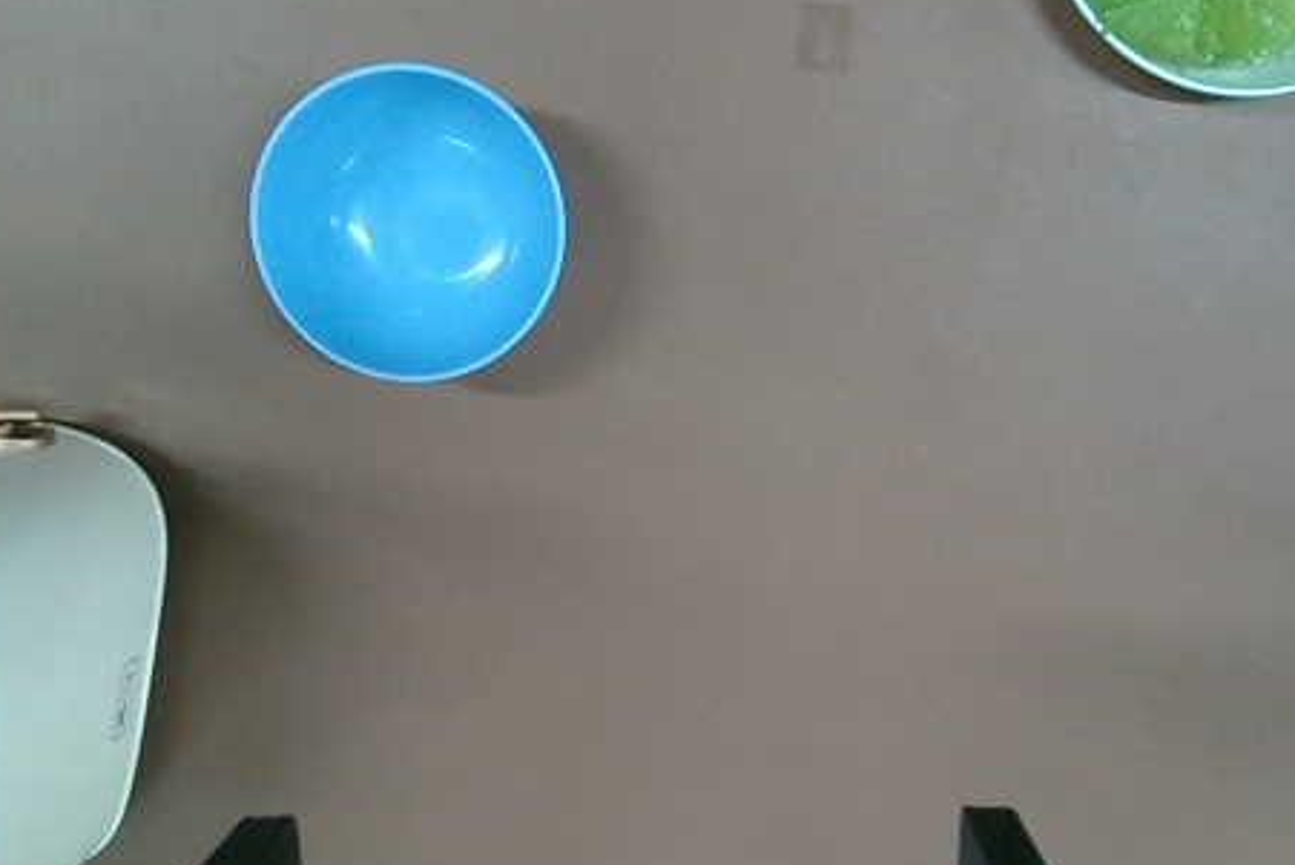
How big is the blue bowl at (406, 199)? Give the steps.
Real span ~ 13.6 cm
Edges: (407, 64), (407, 380)
Span in the image = 380 - 64 = 316 px
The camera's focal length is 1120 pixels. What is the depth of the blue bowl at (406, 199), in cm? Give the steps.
Distance from the camera = focal length * real span / span in the image = 1120 * 13.6 / 316 = 48.2 cm
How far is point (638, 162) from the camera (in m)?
0.52
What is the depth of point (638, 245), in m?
0.53
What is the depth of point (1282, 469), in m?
0.55
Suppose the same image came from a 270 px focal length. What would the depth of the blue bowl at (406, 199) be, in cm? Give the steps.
Distance from the camera = focal length * real span / span in the image = 270 * 13.6 / 316 = 11.6 cm
